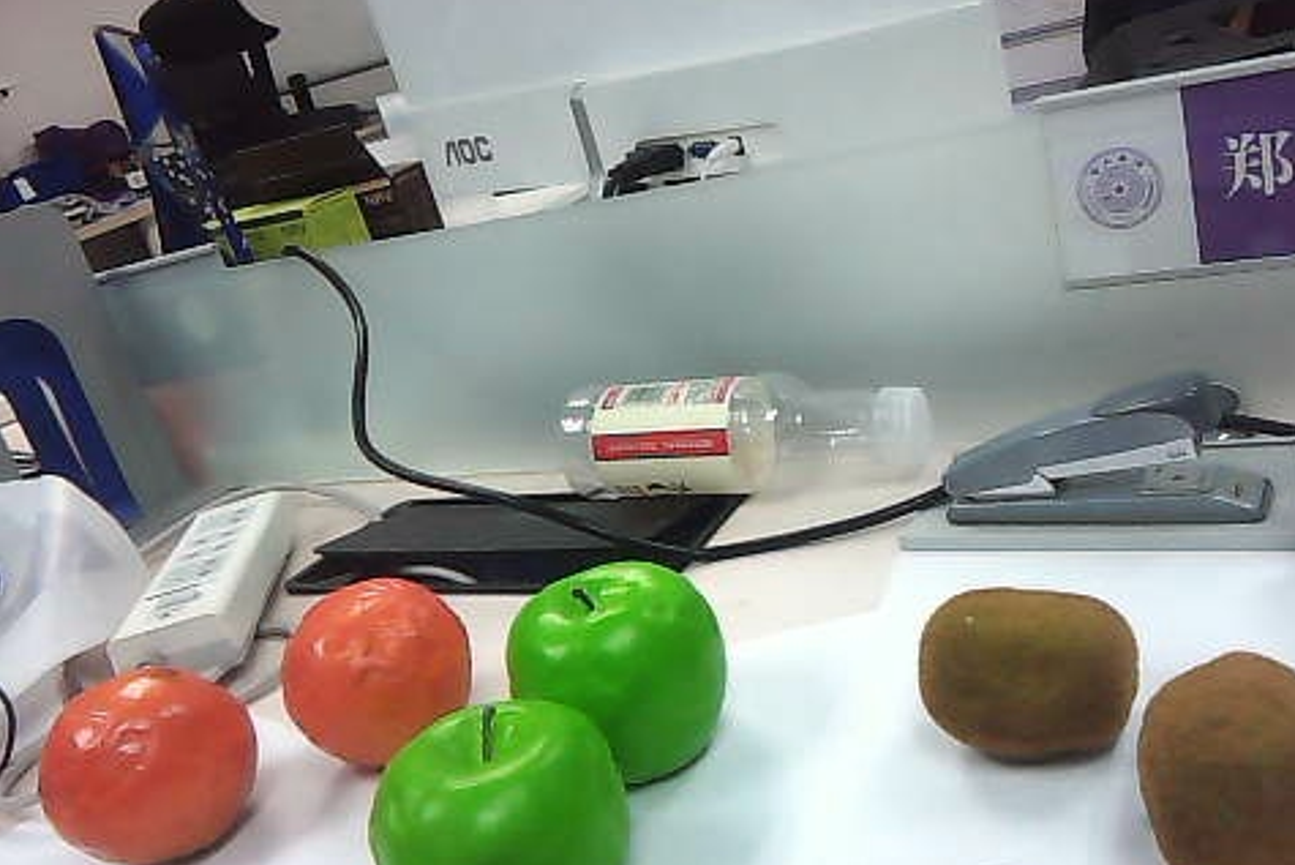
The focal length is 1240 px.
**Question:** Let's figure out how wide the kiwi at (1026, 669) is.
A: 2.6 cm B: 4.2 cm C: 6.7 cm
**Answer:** C: 6.7 cm

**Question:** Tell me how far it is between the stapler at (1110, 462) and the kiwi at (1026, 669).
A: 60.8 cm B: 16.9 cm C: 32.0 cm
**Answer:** B: 16.9 cm

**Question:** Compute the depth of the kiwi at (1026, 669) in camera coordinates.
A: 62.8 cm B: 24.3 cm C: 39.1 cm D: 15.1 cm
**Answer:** C: 39.1 cm

